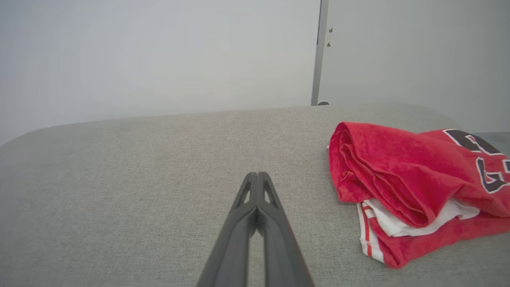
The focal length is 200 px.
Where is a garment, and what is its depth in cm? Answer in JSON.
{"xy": [411, 172], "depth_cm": 20.6}
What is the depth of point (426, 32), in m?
0.554
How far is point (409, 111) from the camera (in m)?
0.411
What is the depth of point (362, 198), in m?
0.216
